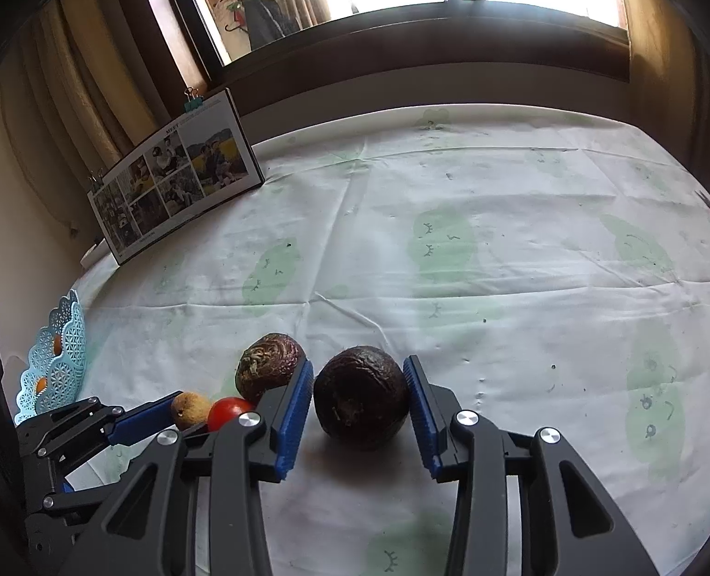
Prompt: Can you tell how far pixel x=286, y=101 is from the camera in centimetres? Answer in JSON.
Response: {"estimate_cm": 56.7}

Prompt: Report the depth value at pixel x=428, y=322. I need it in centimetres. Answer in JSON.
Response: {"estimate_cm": 13.9}

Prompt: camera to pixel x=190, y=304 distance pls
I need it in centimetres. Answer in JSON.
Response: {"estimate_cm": 20.9}

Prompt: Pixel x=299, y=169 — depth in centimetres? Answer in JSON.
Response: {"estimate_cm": 31.4}

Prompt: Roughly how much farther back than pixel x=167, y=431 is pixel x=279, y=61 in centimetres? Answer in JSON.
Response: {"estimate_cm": 43.3}

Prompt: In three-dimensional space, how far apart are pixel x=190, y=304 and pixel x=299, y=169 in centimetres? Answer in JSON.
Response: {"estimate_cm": 20.1}

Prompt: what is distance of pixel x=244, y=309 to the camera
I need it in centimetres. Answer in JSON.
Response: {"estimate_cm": 18.6}

